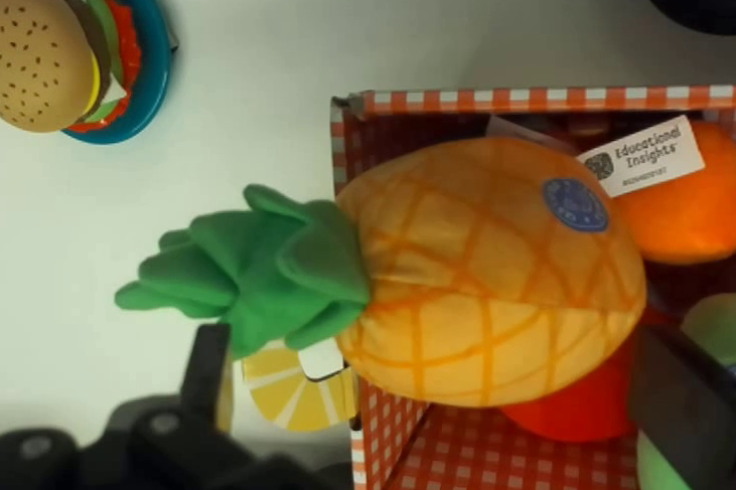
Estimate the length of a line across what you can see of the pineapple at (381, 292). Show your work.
Physical size ~ 6.5 cm
Endpoints: (356, 179), (404, 395)
Size in the image = sqrt((404 - 356)**2 + (395 - 179)**2) = 221 px
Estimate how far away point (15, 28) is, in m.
0.318
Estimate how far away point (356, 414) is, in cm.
28.0
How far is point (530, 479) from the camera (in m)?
0.323
